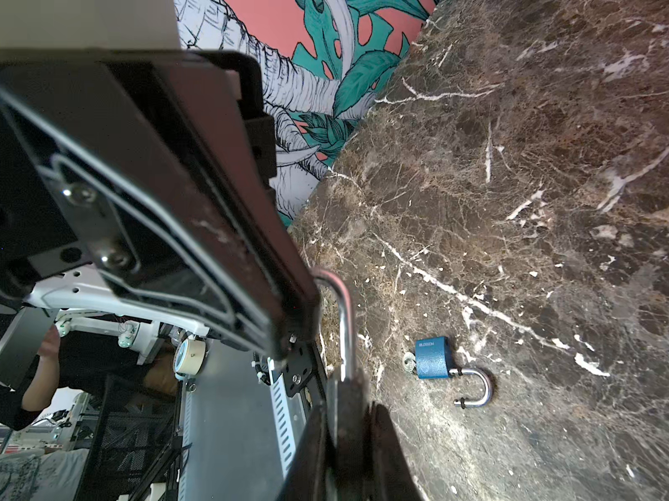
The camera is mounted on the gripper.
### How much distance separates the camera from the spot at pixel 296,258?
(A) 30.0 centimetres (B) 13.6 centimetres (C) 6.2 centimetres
C

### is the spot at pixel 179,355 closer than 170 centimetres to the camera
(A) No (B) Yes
B

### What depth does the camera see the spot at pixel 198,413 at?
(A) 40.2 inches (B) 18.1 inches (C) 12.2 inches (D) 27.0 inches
D

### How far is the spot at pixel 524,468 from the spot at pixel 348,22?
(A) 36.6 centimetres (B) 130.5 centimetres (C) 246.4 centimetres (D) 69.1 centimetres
D

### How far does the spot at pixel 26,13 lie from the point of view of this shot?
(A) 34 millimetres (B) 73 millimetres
B

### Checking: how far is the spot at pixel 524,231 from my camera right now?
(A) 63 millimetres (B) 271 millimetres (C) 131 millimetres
B

